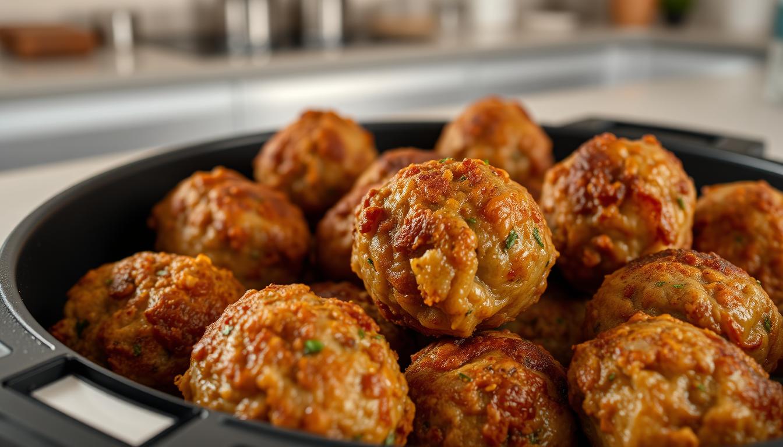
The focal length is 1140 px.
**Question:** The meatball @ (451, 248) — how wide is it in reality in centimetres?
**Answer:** 4.2 cm

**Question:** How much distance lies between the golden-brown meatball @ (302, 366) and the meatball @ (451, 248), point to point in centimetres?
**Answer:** 4.2 cm

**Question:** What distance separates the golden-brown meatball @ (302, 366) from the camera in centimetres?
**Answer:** 20.5 cm

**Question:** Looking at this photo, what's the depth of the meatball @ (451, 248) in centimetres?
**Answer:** 22.9 cm

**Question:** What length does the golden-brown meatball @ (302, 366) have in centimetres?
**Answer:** 4.1 cm

